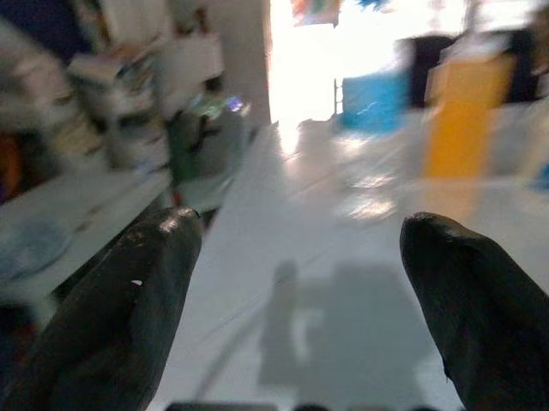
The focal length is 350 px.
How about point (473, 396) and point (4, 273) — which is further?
point (4, 273)

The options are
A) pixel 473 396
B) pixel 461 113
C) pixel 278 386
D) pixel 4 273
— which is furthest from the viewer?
pixel 4 273

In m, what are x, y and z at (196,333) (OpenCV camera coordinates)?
(-0.057, 0.092, 0.249)

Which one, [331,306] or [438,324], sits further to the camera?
[331,306]

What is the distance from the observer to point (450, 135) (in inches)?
12.93

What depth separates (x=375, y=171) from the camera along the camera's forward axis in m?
0.34

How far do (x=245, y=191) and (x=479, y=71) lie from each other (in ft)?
0.95

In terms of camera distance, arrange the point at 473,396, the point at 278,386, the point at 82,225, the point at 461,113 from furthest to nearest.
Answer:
the point at 82,225 > the point at 461,113 > the point at 278,386 > the point at 473,396

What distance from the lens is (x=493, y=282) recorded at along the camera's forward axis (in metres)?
0.07

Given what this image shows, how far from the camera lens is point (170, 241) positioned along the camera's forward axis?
0.254 feet

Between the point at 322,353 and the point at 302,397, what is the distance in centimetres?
3.4

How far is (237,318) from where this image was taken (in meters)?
0.26

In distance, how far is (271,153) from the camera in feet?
1.98

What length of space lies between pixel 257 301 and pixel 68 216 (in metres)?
0.94

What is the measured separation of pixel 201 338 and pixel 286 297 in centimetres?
7.2

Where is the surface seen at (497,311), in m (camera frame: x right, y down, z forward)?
(0.040, 0.019, 0.062)

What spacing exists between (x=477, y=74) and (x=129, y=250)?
32.8cm

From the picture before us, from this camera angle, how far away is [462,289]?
0.235 ft

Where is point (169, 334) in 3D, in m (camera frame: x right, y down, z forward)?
(-0.025, 0.029, 0.079)

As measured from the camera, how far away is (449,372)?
3.07 inches

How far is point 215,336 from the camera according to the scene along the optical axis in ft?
0.81

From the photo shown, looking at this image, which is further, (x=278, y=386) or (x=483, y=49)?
(x=483, y=49)

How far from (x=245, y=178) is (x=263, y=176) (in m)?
0.03
